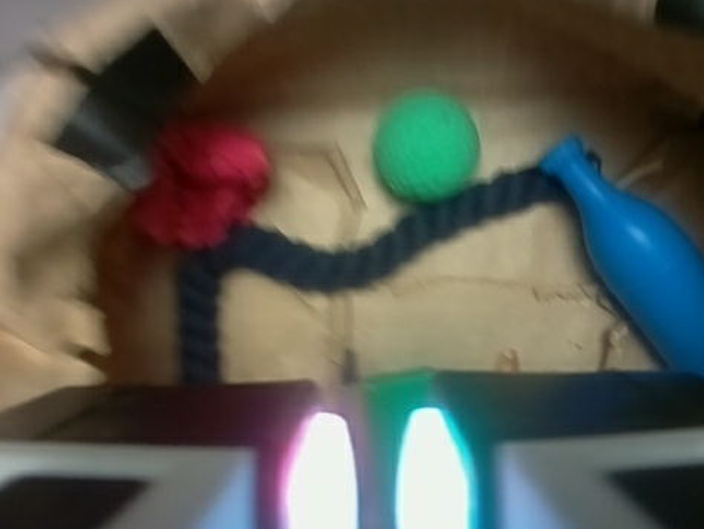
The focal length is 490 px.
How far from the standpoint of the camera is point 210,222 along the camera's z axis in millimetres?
180

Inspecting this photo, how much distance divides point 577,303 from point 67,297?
0.602ft

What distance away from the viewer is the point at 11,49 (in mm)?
220

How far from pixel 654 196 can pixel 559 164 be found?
0.049 metres

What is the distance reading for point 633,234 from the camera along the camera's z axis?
0.565 ft

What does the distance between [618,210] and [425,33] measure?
0.337 feet

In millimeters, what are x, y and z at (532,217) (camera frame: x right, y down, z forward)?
(76, -20, 204)

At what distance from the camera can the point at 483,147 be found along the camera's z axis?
0.204 m

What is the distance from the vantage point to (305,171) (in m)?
0.211

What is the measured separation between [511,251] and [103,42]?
164 millimetres

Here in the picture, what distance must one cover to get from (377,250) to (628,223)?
0.093 metres

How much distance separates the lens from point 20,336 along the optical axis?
11.4cm

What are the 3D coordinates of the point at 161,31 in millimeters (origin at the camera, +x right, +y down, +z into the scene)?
(-50, -60, 122)

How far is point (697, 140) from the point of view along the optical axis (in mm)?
195

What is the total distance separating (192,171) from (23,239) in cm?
7.0

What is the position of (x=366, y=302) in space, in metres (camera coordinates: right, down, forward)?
(0.006, 0.016, 0.209)

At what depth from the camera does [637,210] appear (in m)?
0.173

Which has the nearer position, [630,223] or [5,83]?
[630,223]

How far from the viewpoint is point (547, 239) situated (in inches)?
8.01
